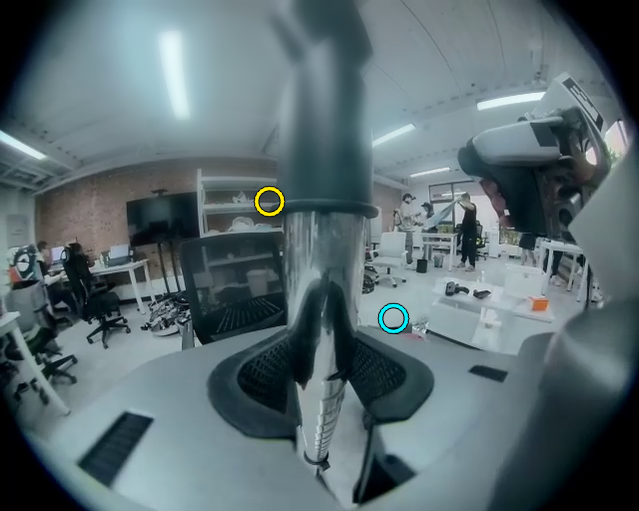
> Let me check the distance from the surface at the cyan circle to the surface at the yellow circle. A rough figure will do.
3.2m
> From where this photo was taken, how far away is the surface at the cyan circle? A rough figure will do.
1.6m
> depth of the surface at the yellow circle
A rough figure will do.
3.2m
